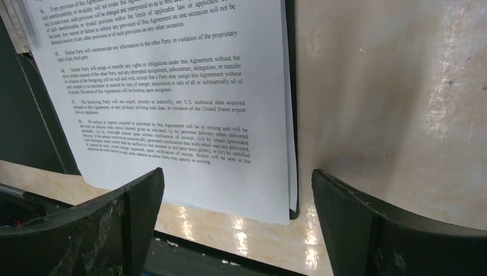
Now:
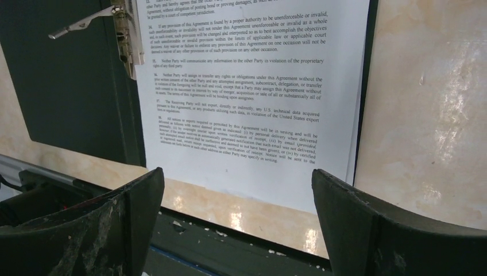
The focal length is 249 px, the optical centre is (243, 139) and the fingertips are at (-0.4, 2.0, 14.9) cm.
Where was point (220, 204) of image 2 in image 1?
[165, 212]
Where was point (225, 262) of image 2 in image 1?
[183, 273]
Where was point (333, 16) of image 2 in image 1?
out of view
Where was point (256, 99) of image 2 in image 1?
[174, 90]
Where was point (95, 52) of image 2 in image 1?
out of view
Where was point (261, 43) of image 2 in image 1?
[165, 18]
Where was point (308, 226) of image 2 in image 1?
[257, 233]
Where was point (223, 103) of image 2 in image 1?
[141, 98]
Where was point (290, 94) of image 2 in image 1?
[209, 79]
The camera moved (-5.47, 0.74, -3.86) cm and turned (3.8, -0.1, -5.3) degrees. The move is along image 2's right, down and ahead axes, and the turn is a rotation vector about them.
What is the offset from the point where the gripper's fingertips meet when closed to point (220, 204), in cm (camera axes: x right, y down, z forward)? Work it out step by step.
Match in image 1: (165, 212)
Lens distortion: small
Corrected for the turn = (165, 212) rotated by (-3.8, 0.1, 5.3) degrees = (157, 223)
Shift in x = 157 - 220 = -63 px
Pixels from centre = 157 - 243 = -86 px
Depth = (focal length * move right - pixels from centre * move ahead) / shift = (249 * (-5.47) - (-86) * (-3.86)) / (-63) = (-1362.03 - 331.96) / (-63) = -1693.99 / (-63) = 26.9 cm
Right of the camera = (x - centre x) * depth / focal length = (220 - 243) * 26.9 / 249 = -2.5 cm
Down from the camera = (y - centre y) * depth / focal length = (204 - 139) * 26.9 / 249 = 7.0 cm
Offset = (right, down, depth) - fingertips = (-2.5, 7.0, 26.9) - (-0.4, 2.0, 14.9) = (-2.1, 5.0, 12.0) cm
Would the fingertips close on that exact spot? no
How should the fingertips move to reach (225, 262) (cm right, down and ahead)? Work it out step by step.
Match in image 1: (183, 273)
Lens distortion: small
Corrected for the turn = (183, 273) rotated by (-3.8, 0.1, 5.3) degrees = (168, 289)
Shift in x = 168 - 225 = -57 px
Pixels from centre = 168 - 243 = -75 px
Depth = (focal length * move right - pixels from centre * move ahead) / shift = (249 * (-5.47) - (-75) * (-3.86)) / (-57) = (-1362.03 - 289.5) / (-57) = -1651.53 / (-57) = 29.0 cm
Right of the camera = (x - centre x) * depth / focal length = (225 - 243) * 29.0 / 249 = -2.1 cm
Down from the camera = (y - centre y) * depth / focal length = (262 - 139) * 29.0 / 249 = 14.3 cm
Offset = (right, down, depth) - fingertips = (-2.1, 14.3, 29.0) - (-0.4, 2.0, 14.9) = (-1.7, 12.3, 14.1) cm
Would the fingertips close on that exact spot? no
